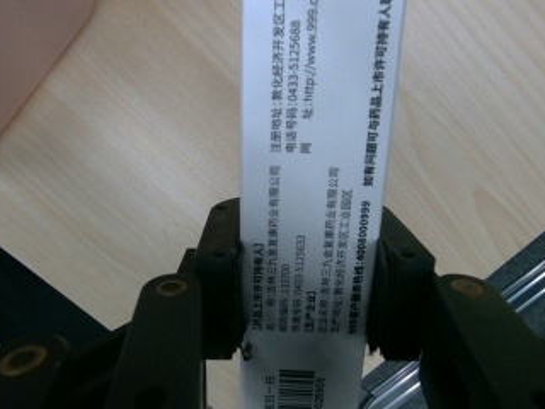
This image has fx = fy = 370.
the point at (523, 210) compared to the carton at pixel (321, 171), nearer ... The carton at pixel (321, 171).
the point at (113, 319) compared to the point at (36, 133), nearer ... The point at (36, 133).
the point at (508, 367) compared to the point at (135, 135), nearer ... The point at (508, 367).
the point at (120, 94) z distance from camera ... 22.2 cm.
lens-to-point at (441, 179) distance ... 24.4 cm.
